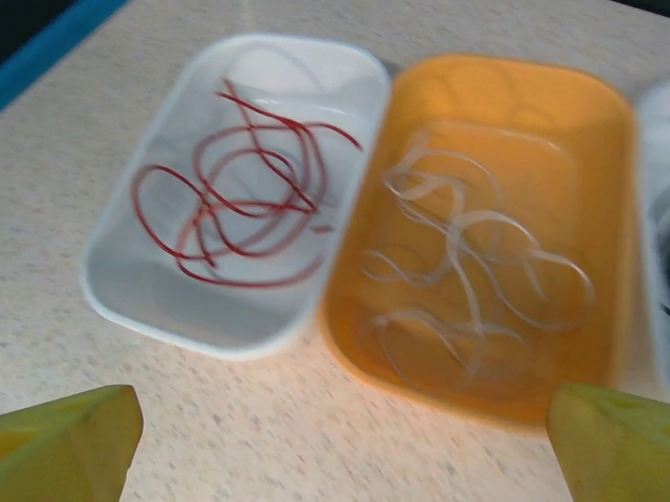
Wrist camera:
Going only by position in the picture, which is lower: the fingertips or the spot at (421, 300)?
The fingertips are lower in the picture.
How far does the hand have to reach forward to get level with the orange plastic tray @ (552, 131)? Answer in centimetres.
About 25.9 centimetres, forward only.
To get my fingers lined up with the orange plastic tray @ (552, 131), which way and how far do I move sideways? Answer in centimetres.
Roughly 16.5 centimetres to the right.
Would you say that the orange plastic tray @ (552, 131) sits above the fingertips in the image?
Yes.
